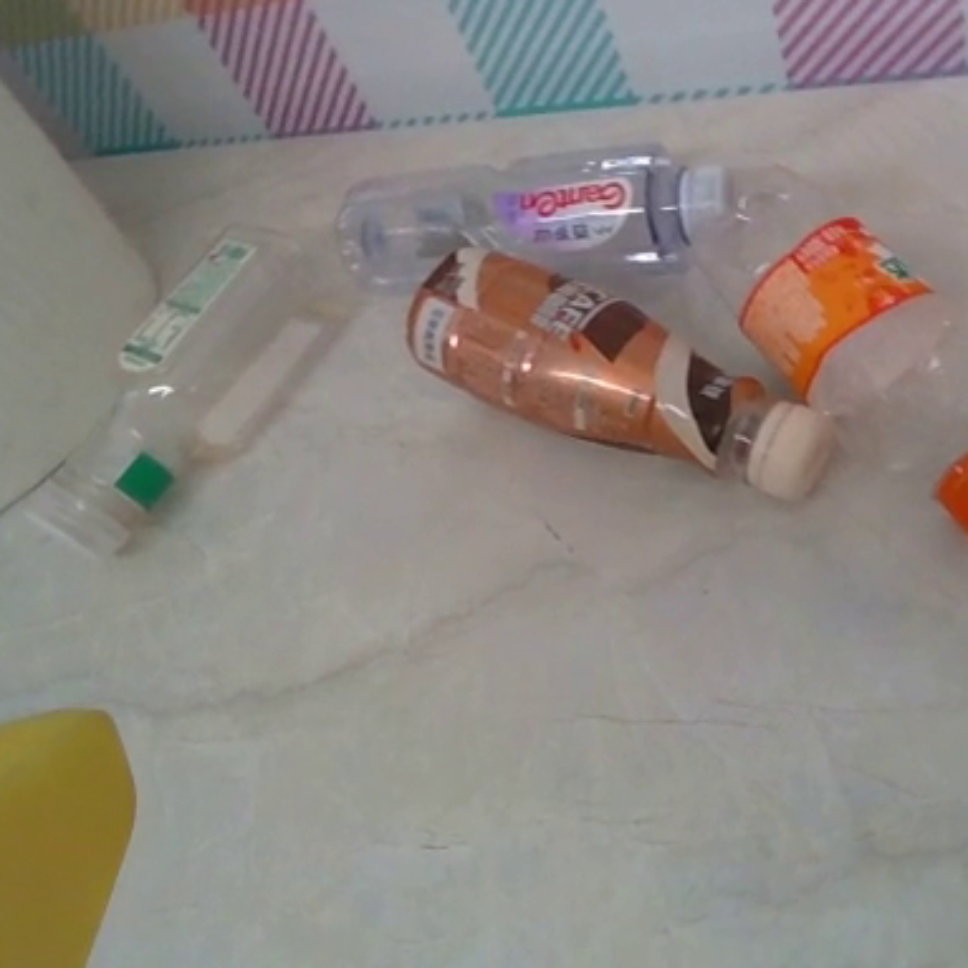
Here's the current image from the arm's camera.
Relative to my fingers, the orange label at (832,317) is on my right.
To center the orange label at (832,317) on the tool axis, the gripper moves 7 cm to the right and 5 cm down.
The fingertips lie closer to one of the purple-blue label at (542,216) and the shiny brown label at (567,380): the shiny brown label.
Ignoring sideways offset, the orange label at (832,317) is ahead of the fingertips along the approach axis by 24 cm.
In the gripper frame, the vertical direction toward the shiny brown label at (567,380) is down.
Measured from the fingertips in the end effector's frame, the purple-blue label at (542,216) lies 3 cm to the left, 5 cm down and 34 cm forward.
